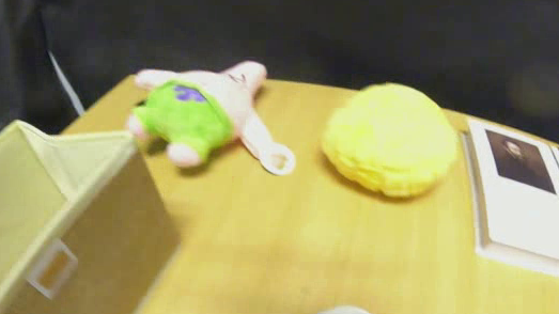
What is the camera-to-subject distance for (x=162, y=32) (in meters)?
0.774

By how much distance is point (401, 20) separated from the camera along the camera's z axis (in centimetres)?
58.5

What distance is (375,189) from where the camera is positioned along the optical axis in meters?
0.406

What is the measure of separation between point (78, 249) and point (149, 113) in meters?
0.271

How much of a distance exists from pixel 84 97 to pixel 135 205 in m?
0.912

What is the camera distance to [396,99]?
0.420 m

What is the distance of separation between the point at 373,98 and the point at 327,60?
1.003 ft

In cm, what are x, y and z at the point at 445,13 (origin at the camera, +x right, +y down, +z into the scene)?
(30.6, -31.7, 53.7)

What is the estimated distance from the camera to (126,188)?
257 mm

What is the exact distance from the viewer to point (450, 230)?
1.224 ft

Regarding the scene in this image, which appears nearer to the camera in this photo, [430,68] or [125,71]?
[430,68]

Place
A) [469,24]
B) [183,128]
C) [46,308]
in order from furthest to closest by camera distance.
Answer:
[469,24] > [183,128] > [46,308]

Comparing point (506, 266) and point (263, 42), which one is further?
point (263, 42)

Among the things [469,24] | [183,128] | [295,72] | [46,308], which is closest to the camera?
[46,308]

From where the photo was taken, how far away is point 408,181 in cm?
37.2

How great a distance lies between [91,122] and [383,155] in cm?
53.0

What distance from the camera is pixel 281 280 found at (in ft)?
1.084

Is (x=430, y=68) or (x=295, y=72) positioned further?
(x=295, y=72)

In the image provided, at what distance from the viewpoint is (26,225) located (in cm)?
30.5

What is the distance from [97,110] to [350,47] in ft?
1.711

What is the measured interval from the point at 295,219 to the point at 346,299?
12.4 centimetres

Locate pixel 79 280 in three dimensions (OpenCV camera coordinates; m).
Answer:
(-0.146, 0.099, 0.211)

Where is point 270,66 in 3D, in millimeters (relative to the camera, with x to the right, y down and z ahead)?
(-13, -233, 761)
